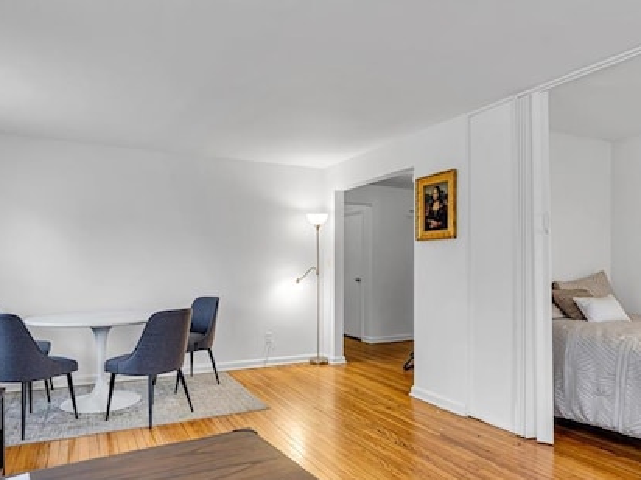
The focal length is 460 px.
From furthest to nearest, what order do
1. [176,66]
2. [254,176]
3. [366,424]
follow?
[254,176], [366,424], [176,66]

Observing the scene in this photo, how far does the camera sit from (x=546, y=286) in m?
3.10

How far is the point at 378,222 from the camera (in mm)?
6788

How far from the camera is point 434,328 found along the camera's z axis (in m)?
3.92

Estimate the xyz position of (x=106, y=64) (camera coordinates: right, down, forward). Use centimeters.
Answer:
(-126, -103, 274)

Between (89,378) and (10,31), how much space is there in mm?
3240

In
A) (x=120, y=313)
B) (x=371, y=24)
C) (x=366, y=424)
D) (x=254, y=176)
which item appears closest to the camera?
(x=371, y=24)

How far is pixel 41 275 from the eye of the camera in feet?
14.0

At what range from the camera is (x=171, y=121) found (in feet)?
12.6

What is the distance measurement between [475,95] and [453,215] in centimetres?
93

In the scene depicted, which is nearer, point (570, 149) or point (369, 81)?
point (369, 81)

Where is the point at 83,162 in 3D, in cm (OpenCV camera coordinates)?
(-230, -75, 449)

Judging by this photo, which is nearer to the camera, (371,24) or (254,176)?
(371,24)

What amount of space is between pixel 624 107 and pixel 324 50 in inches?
104

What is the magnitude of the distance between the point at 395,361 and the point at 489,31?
4048 millimetres

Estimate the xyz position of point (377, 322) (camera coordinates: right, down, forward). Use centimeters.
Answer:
(83, 121, 674)

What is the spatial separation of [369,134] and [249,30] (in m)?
2.05

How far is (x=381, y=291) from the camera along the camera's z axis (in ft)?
22.2

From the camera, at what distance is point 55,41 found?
96.2 inches

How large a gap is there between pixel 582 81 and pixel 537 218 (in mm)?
935

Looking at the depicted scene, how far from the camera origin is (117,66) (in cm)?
276

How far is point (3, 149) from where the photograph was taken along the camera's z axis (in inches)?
166

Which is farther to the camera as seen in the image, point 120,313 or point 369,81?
point 120,313
